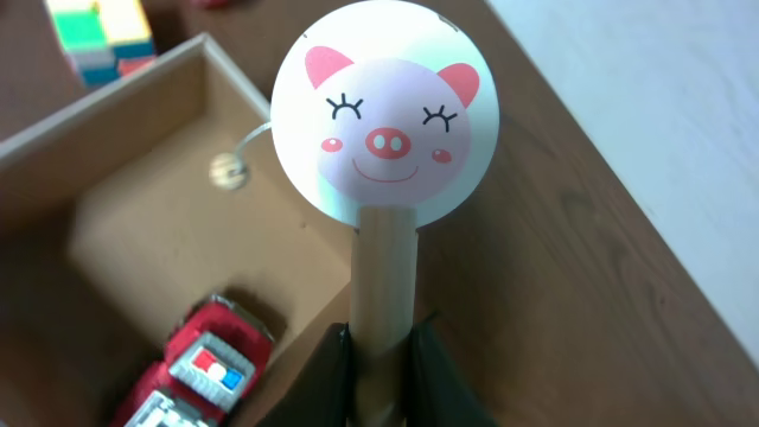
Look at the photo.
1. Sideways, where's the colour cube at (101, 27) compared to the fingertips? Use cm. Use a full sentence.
Centering the tool tip on the colour cube at (101, 27) calls for a sideways translation of 17.2 cm left.
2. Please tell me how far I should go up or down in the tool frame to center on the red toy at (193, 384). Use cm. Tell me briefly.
You'd move 10.3 cm down.
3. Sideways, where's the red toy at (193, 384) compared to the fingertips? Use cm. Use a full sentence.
Centering the tool tip on the red toy at (193, 384) calls for a sideways translation of 10.1 cm left.
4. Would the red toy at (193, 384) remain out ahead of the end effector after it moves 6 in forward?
no
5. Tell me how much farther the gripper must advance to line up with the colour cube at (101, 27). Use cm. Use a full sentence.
Looking down the gripper's axis, the fingertips are behind the colour cube at (101, 27) by 19.0 cm.
